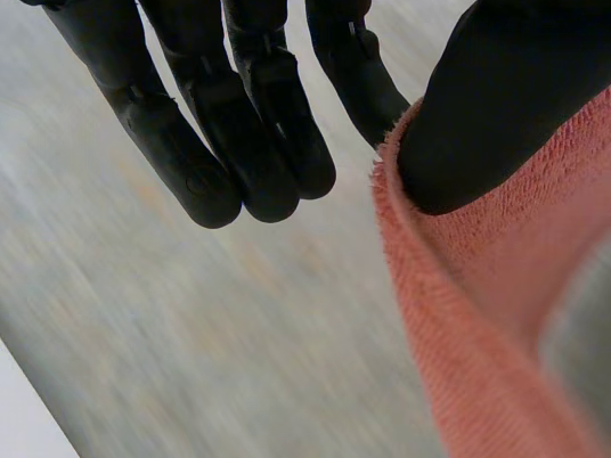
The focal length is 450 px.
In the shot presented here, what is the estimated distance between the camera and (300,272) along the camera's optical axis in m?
0.49

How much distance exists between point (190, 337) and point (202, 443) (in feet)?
0.36

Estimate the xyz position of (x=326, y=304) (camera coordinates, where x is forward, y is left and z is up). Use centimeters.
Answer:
(48.6, -2.3, -8.2)

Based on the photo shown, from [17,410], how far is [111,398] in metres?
0.09

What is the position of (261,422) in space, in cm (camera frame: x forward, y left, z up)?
(46.6, 4.5, -20.1)

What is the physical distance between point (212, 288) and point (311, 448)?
197 millimetres

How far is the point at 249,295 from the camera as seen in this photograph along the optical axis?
49.2 cm

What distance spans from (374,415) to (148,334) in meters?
0.26

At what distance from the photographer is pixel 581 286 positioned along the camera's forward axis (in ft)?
1.57

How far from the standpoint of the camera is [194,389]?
476mm

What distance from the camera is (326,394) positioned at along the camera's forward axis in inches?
18.42

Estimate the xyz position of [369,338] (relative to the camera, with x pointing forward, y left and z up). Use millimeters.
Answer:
(477, -69, -118)

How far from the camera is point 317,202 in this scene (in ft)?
1.66

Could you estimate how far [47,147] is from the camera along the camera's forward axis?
0.54 metres

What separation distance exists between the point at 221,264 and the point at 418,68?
0.33m

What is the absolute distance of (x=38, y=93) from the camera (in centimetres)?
55.0

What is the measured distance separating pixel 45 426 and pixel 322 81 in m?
0.48

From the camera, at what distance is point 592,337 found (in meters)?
0.47
